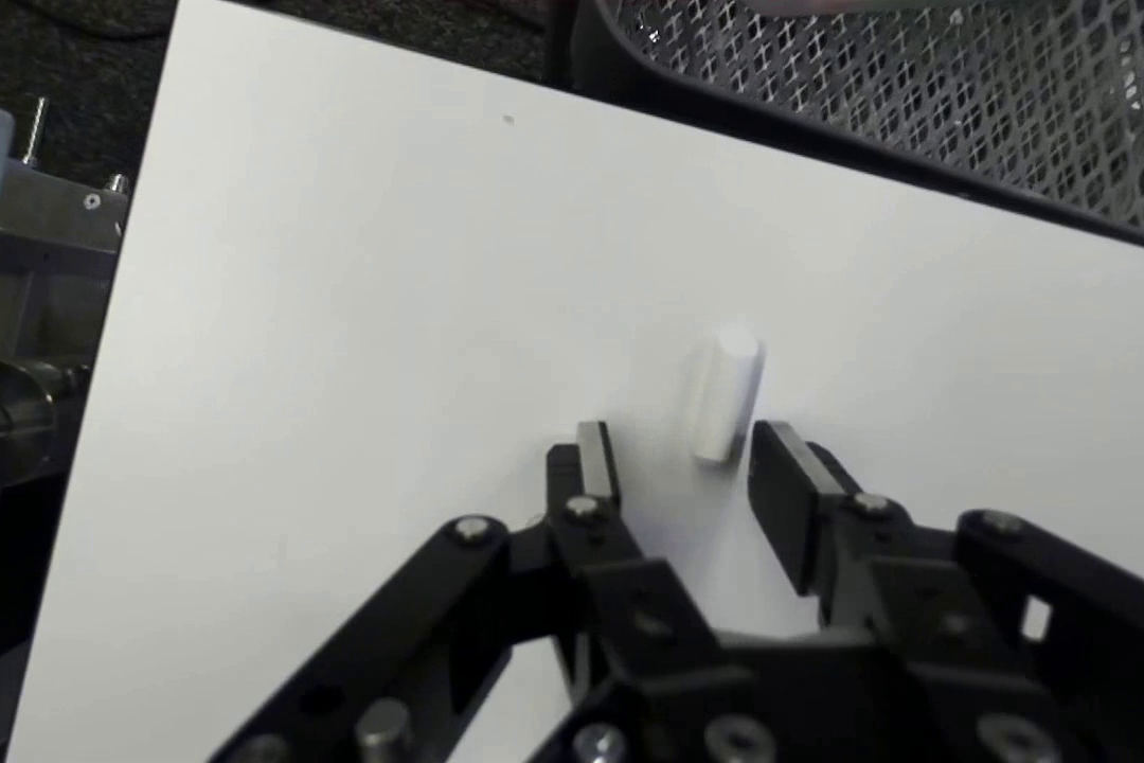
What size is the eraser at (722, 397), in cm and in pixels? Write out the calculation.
Actual size: about 3.3 cm
Endpoints: (707, 461), (739, 326)
Size in the image = sqrt((739 - 707)^2 + (461 - 326)^2) = 139 px
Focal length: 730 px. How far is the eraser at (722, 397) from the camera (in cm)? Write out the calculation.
Depth = focal length * actual size / size in the image = 730 * 3.3 / 139 = 17.3 cm
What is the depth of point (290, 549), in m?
0.173
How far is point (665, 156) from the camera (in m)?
0.167
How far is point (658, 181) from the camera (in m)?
0.168
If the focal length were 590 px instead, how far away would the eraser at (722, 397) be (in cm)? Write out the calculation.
Depth = focal length * actual size / size in the image = 590 * 3.3 / 139 = 14.0 cm
